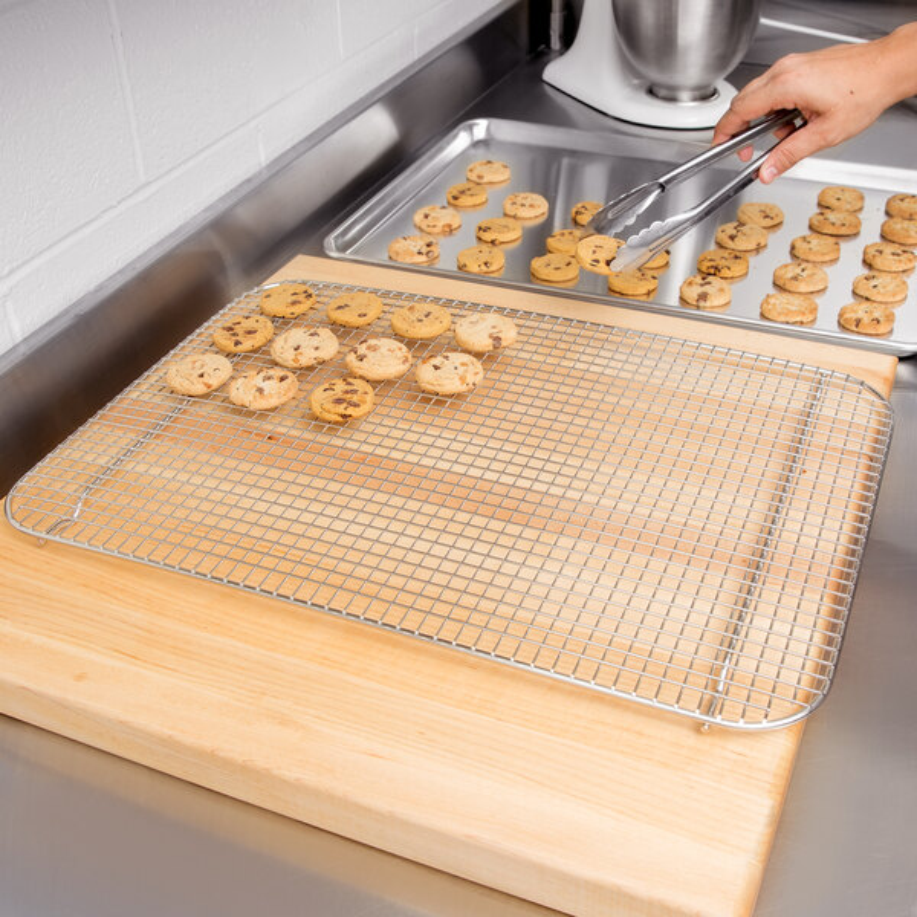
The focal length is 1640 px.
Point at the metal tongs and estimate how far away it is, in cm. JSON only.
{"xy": [662, 184], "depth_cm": 157.6}
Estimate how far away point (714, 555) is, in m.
1.334
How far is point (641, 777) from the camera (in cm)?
119.0
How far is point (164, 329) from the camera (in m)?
1.604
